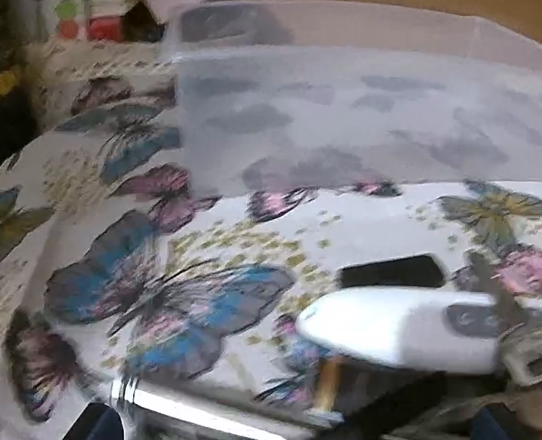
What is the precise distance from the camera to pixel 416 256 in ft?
0.59

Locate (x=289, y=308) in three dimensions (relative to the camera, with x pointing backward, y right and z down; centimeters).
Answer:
(-15.8, 0.7, 3.2)

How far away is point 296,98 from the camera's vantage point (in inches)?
7.45

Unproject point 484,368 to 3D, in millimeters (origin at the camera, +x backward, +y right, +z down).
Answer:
(-120, 66, 45)

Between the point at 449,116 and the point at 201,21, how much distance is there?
0.20 meters

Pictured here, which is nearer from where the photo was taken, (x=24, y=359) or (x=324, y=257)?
(x=24, y=359)

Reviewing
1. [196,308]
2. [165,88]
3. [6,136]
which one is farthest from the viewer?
[165,88]

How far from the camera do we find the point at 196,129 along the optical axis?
19.1cm

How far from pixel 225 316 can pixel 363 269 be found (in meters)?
0.06

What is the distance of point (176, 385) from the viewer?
11.7 centimetres

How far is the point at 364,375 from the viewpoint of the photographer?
124 millimetres

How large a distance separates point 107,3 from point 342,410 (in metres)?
0.32

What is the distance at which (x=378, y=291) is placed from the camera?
147 mm

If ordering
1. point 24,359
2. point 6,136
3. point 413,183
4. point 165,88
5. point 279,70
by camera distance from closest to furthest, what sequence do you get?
point 24,359 → point 279,70 → point 413,183 → point 6,136 → point 165,88

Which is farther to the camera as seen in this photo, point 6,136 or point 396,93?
point 6,136

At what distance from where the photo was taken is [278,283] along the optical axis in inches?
6.62

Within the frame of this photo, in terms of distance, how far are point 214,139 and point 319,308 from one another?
0.09 metres

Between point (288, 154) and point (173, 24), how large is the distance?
0.10 meters

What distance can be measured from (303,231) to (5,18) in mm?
236

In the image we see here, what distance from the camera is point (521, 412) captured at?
105 millimetres

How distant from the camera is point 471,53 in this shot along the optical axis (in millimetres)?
349

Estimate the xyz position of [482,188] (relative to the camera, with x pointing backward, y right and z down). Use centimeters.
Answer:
(-23.2, 12.0, -2.1)

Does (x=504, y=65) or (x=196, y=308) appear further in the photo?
(x=504, y=65)
